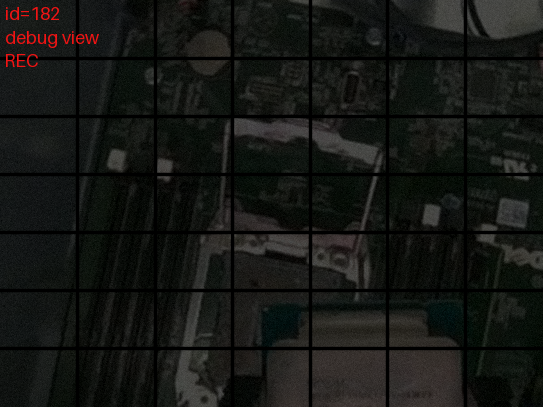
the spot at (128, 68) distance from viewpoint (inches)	12.7
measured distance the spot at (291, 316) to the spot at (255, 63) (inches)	7.0
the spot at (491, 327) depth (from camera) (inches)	12.2
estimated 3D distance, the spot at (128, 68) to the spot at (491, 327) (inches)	7.8
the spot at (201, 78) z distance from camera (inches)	12.5
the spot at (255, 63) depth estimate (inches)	12.5
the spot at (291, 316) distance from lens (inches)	6.4
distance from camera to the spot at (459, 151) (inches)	12.2
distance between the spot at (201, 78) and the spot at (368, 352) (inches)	7.5
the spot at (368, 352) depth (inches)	6.2
